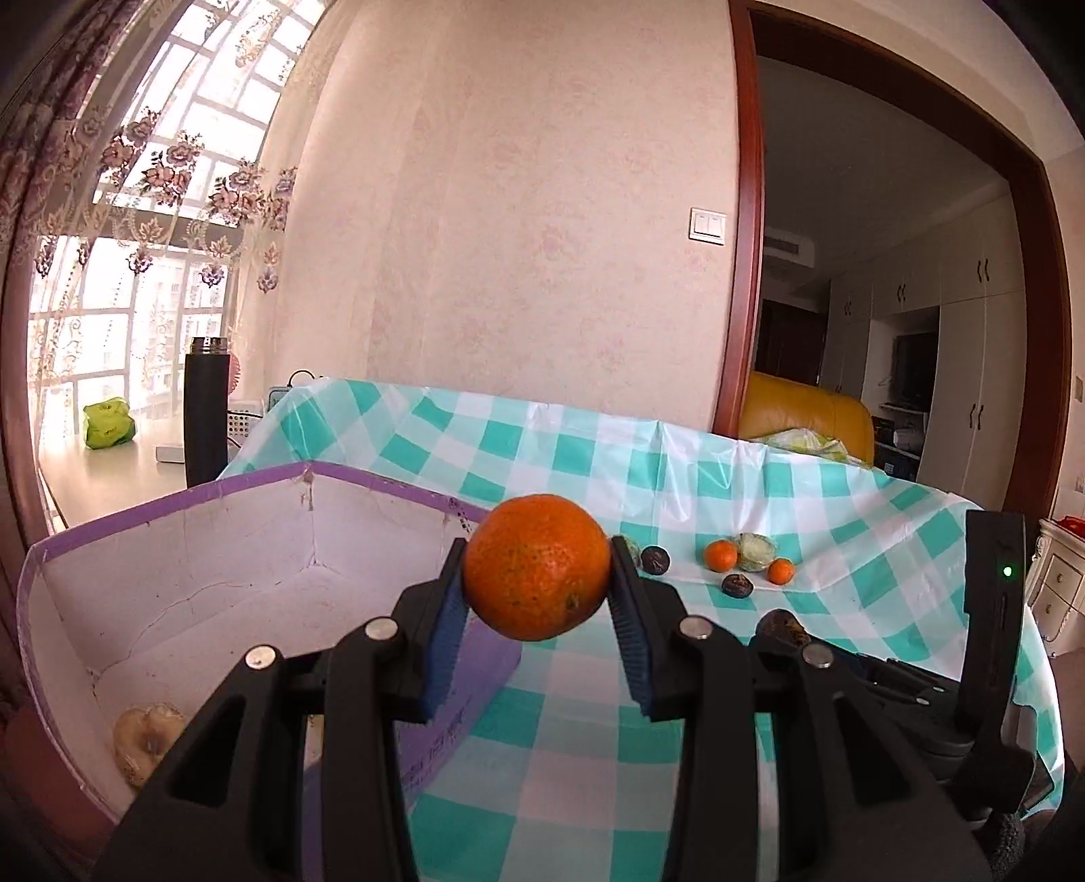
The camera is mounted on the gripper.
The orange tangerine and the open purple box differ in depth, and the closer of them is the orange tangerine.
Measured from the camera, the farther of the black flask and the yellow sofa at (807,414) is the yellow sofa.
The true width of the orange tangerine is 38 mm.
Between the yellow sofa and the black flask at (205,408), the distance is 1781 mm.
